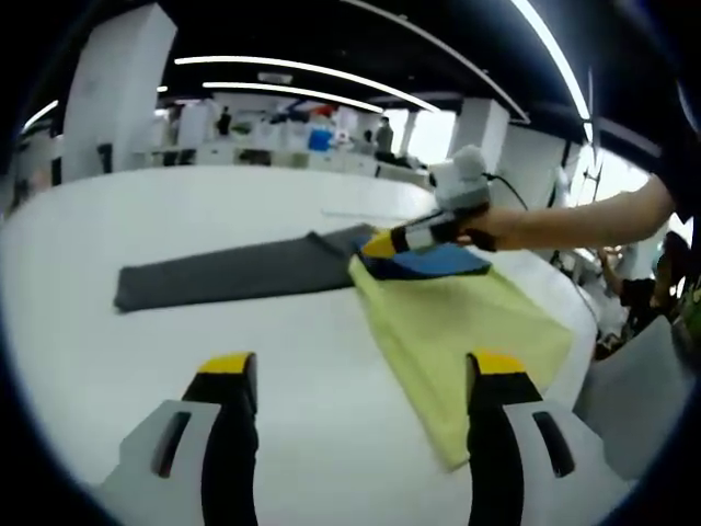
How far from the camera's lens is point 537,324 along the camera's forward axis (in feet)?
0.964

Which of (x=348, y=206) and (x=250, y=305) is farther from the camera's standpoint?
(x=348, y=206)

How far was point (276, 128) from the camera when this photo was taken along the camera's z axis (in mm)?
1950

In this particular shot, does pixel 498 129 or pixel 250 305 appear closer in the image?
pixel 250 305

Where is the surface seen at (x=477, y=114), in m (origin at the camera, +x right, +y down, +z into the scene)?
(2.320, -2.827, 3.528)

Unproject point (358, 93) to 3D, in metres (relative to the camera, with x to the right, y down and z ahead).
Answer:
(-0.021, -4.533, 5.287)

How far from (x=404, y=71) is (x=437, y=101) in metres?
1.370

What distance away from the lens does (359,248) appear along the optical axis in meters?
0.384

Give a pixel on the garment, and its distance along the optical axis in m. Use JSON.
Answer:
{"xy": [460, 318], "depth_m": 0.282}

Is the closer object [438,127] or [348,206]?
[348,206]

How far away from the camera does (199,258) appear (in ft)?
0.891

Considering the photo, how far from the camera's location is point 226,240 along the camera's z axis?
0.330 m

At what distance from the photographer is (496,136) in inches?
142.53

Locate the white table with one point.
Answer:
(164, 340)

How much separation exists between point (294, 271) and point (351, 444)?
225 millimetres

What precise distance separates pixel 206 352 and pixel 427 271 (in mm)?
327

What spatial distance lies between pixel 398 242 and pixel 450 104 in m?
5.858

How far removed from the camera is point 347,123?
220.08 inches

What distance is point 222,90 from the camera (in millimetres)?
4075
